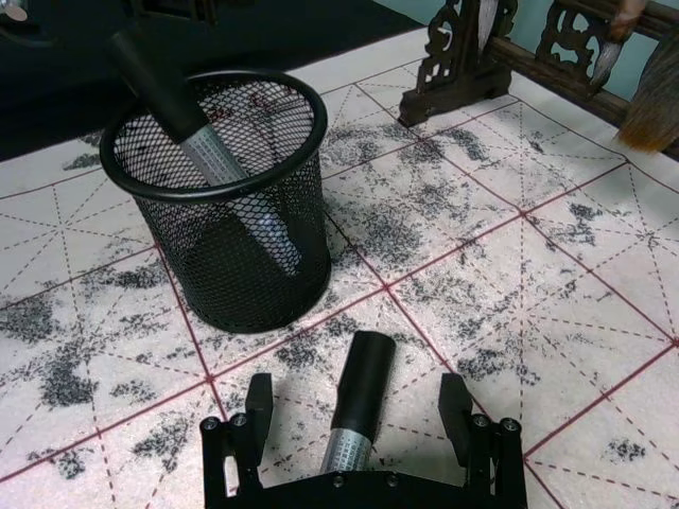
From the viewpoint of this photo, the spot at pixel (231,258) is seventeen centimetres away.
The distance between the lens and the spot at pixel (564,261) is twenty-three centimetres.
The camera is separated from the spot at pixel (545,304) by twenty-one centimetres.
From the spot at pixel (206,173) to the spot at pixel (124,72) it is five centimetres.
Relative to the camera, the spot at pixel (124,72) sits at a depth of sixteen centimetres.
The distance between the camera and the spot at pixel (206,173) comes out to eighteen centimetres.
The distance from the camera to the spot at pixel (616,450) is seventeen centimetres.
